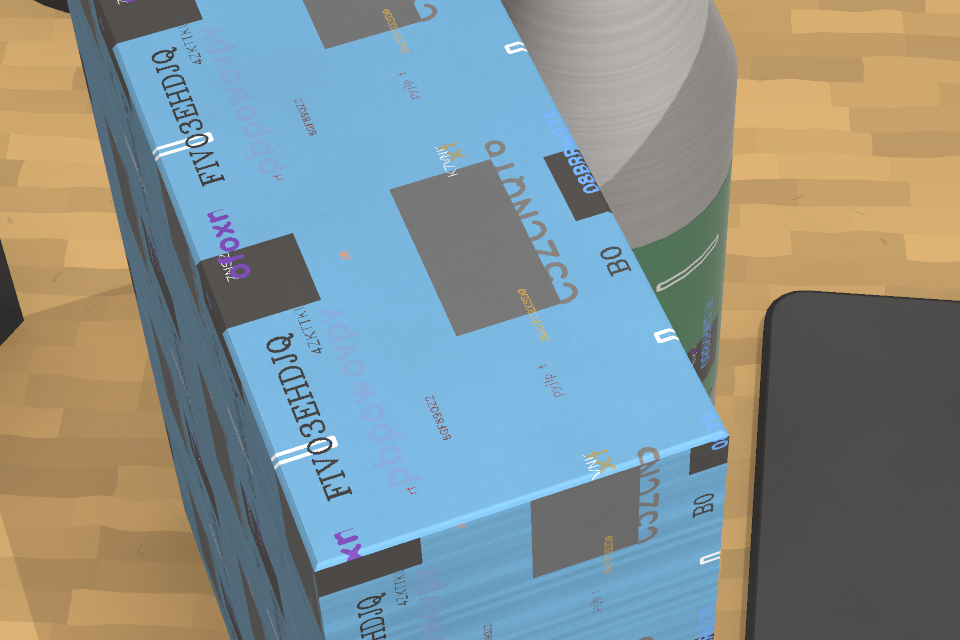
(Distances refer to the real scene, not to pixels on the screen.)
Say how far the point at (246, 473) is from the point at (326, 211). 1.9 in.
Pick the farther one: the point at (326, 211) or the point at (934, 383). The point at (934, 383).
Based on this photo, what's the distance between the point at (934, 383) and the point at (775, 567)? 2.6 in.
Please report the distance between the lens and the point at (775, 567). 23.3 in.
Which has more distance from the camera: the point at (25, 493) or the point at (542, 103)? The point at (25, 493).
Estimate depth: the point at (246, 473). 16.1 in.
